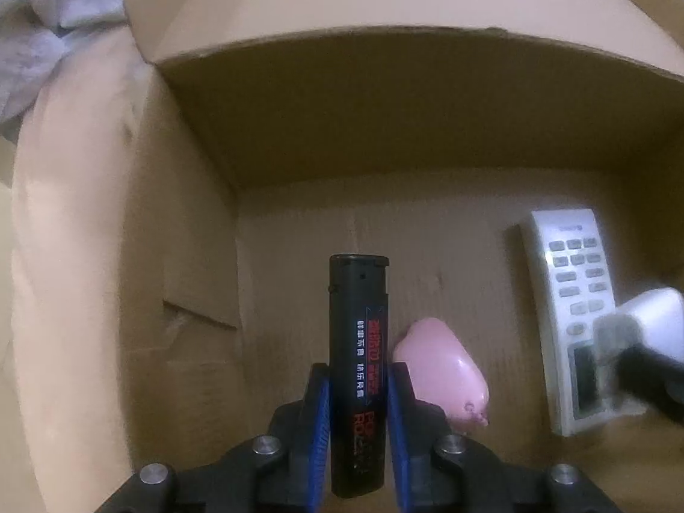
Query: Which side should I shove the white remote control from, right or left, so it slides out of the frame across the closer side edge?
Result: left
Query: Which direction word would guide someone correctly about where the white remote control is relative to the black lighter, right or left?
Result: right
Query: Would the white remote control need a longer hook than the black lighter to pull it in to the camera?
Result: yes
